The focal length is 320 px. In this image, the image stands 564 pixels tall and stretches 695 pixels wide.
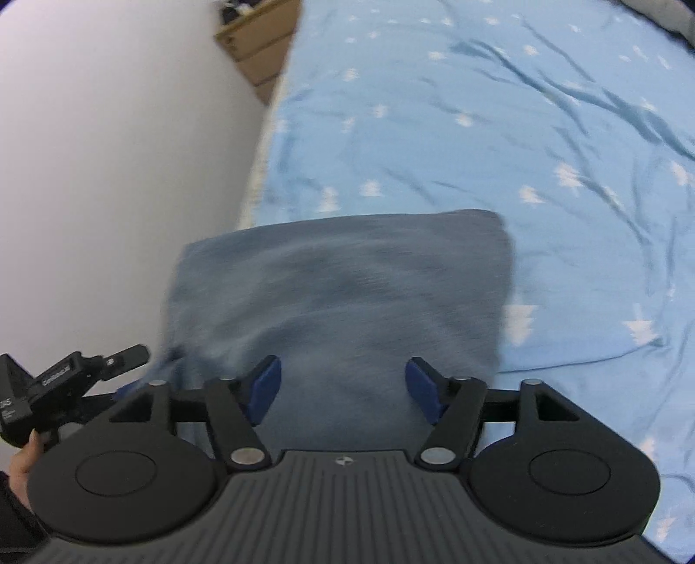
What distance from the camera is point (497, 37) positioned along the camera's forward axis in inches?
13.46

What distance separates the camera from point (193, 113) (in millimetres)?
947

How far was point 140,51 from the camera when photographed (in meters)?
0.696

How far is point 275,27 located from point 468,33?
851 mm

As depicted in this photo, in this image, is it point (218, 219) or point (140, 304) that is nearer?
point (140, 304)

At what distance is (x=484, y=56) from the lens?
33.7 cm

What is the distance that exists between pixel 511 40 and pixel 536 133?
21.8cm

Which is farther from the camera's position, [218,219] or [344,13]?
[218,219]

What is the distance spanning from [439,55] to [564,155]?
253mm

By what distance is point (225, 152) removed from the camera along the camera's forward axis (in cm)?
111.1

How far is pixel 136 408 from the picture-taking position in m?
0.075

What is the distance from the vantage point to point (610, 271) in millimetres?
198

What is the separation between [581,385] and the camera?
178 millimetres

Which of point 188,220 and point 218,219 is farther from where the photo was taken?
point 218,219

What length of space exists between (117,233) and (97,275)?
12.8 centimetres

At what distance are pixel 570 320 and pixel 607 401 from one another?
71 mm

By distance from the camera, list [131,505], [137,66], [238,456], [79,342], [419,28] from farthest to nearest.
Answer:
1. [137,66]
2. [79,342]
3. [419,28]
4. [238,456]
5. [131,505]

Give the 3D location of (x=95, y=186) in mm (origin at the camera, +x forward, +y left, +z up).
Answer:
(618, 632, 245)

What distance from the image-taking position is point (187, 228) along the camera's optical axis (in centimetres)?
92.4

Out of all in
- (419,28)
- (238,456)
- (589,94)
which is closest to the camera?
(238,456)

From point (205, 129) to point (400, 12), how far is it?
2.684 feet

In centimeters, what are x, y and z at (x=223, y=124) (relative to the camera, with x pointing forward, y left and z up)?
(110.4, 47.3, 62.5)

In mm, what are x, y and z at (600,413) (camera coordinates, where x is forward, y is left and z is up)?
(166, -187, -95)
